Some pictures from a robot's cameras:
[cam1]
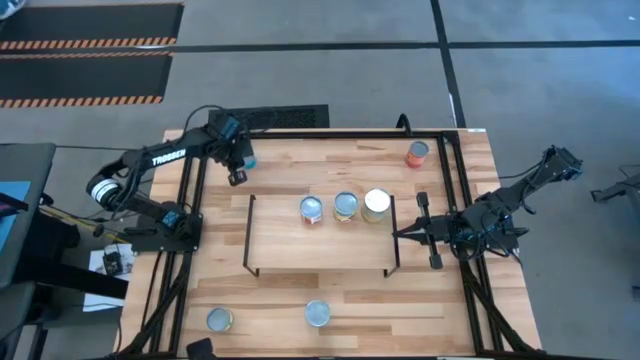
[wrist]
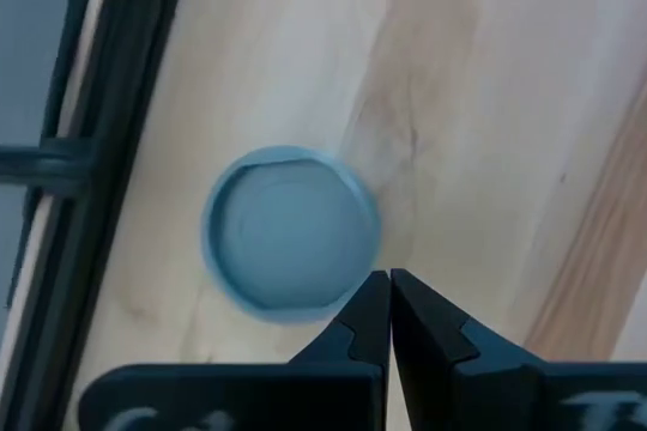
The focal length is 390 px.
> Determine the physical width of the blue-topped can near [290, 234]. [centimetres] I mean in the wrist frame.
The blue-topped can near [290, 234]: about 7.1 centimeters.
